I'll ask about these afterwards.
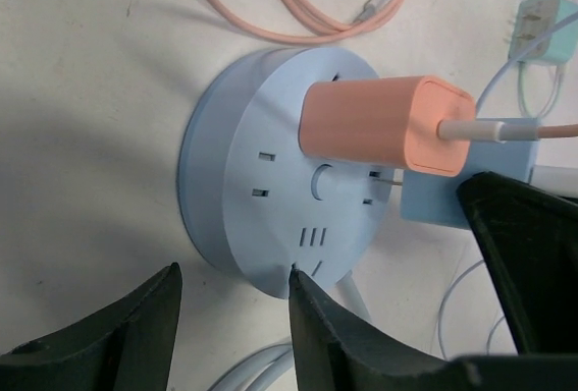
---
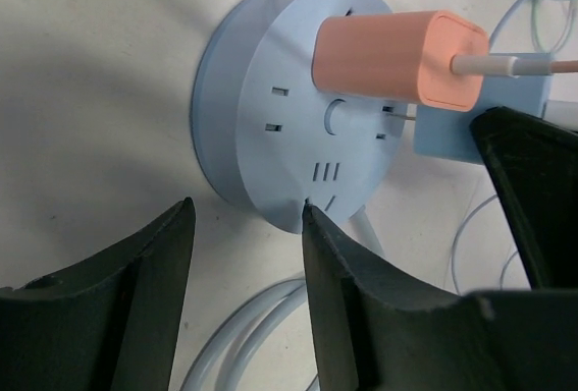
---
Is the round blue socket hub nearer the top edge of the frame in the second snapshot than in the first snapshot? yes
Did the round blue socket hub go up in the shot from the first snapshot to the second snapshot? yes
